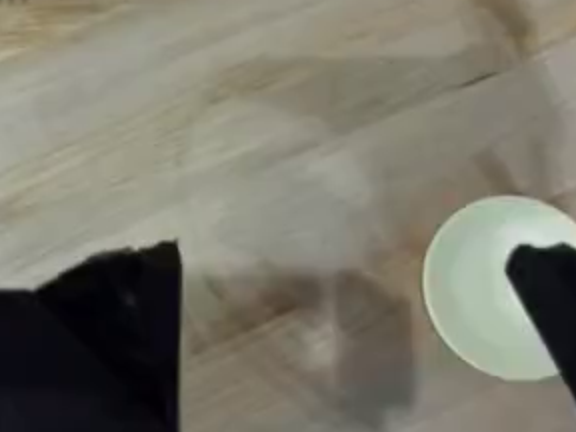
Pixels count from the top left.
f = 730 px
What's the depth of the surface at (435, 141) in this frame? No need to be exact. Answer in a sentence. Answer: The surface at (435, 141) is at a depth of 0.50 meters.
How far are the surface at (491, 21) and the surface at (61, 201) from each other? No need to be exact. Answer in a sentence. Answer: The direct distance between the surface at (491, 21) and the surface at (61, 201) works out to 0.32 meters.
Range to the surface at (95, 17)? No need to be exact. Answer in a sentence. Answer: Measured from the camera, the surface at (95, 17) is 0.48 meters away.
